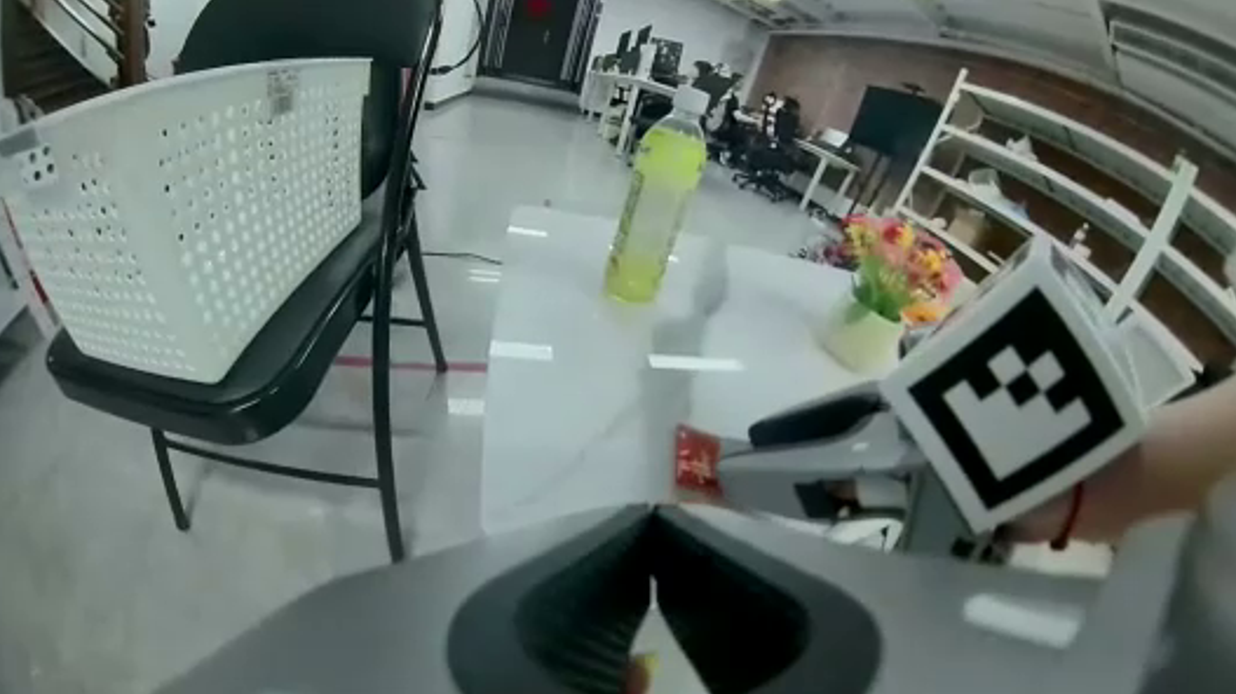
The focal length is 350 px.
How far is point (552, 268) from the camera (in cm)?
39.7
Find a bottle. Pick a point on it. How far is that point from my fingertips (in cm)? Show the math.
Where the fingertips would meet: pixel (671, 492), depth: about 11.0 cm
Bottle: pixel (669, 162), depth: about 28.8 cm
Ahead = object depth - fingertip depth = 28.8 - 11.0 = 17.8 cm
Right of the fingertips: about 1.1 cm
Down from the fingertips: about -19.9 cm
Total distance = sqrt(ahead^2 + right^2 + down^2) = sqrt(17.8^2 + 1.1^2 + (-19.9)^2) = 26.7 cm
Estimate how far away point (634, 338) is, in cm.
34.0
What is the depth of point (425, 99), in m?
2.94
